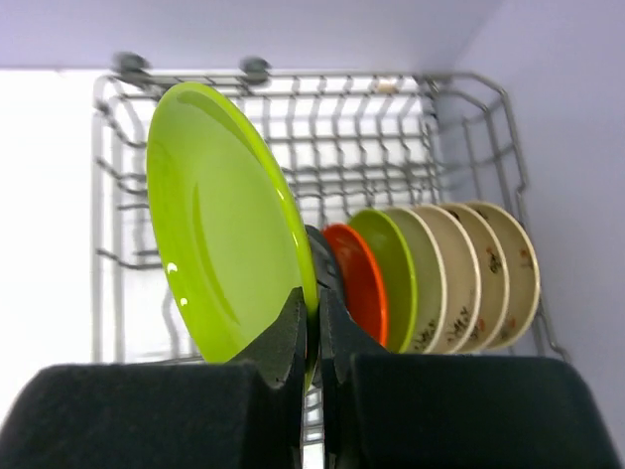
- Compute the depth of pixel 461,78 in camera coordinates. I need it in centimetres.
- Approximately 49.1 centimetres
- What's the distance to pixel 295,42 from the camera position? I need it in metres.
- Approximately 0.454 metres
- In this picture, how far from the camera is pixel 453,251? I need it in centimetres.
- Approximately 33.5 centimetres
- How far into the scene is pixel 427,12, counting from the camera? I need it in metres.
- Approximately 0.434 metres
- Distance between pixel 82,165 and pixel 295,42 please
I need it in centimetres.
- Approximately 27.8 centimetres
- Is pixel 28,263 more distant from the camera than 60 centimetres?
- No
